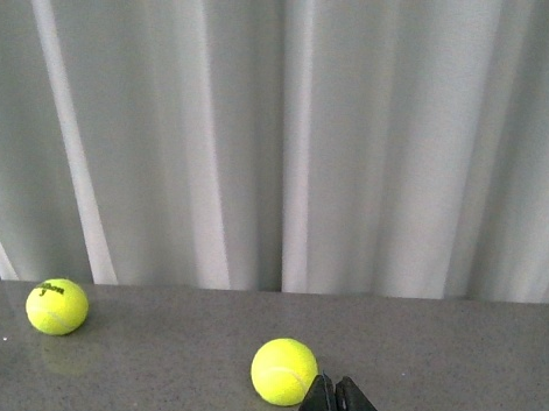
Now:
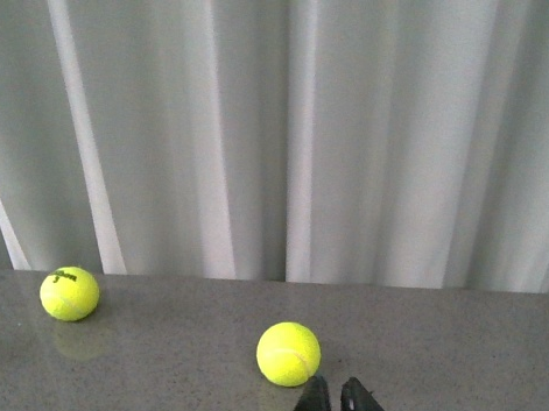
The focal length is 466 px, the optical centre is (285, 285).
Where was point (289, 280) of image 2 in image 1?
[285, 290]
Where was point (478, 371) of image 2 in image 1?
[481, 388]
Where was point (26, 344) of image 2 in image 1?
[11, 359]
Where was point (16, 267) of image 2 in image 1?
[4, 277]
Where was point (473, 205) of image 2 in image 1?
[475, 213]
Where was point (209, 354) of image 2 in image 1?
[202, 370]
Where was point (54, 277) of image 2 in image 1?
[40, 290]
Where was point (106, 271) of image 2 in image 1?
[96, 281]
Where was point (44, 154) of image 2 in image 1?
[31, 160]
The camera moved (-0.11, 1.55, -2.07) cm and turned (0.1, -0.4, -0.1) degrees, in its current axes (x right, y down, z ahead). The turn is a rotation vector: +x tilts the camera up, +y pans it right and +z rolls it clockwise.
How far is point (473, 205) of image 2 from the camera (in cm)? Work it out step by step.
Match in image 1: (475, 213)
Lens distortion: small
Corrected for the turn = (475, 213) rotated by (-0.1, 0.4, 0.1) degrees = (479, 214)
Disparity in y = 214 - 205 = 9 px, too small to triangulate
Depth ~ 64.4 cm
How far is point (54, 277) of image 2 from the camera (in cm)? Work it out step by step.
Match in image 1: (40, 290)
Lens distortion: small
Corrected for the turn = (40, 290) rotated by (-0.1, 0.4, 0.1) degrees = (44, 290)
Disparity in y = 290 - 277 = 13 px
Pixels from centre = 290 - 285 = 5 px
Depth = (focal length * move down - pixels from centre * move ahead) / disparity = (466 * 1.55 - 5 * (-2.07)) / 13 = (722.3 - (-10.35)) / 13 = 732.65 / 13 = 56.4 cm
